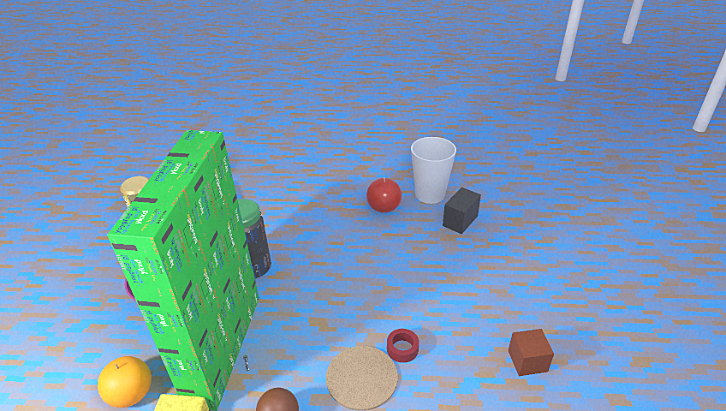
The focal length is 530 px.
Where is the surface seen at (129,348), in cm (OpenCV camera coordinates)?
(-36.3, 22.2, 82.4)

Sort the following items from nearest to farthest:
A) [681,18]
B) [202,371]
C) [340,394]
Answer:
[202,371]
[340,394]
[681,18]

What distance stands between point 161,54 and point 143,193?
128.1 cm

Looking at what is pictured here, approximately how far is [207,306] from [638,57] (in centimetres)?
150.5

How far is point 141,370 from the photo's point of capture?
0.732 meters

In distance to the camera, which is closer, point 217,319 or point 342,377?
point 217,319

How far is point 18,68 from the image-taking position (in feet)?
5.409

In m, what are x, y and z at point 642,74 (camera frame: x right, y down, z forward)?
(0.803, -0.378, 1.520)

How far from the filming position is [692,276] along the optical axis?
2.998 feet

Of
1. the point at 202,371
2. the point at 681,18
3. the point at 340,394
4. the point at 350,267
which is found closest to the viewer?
the point at 202,371

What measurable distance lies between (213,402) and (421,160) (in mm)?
557

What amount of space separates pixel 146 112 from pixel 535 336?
1133 mm

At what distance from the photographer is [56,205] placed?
1105mm

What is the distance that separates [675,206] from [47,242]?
123.4cm

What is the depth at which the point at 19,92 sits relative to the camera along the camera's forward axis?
152.0 cm

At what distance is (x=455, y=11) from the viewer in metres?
1.952

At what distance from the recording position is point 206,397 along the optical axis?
71.8cm

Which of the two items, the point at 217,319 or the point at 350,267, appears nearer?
the point at 217,319

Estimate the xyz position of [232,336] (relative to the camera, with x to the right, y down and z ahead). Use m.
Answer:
(-0.192, 0.192, 0.778)

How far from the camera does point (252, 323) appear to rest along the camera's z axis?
0.856m

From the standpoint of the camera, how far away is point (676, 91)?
4.708 feet

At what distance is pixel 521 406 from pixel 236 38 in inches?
59.12
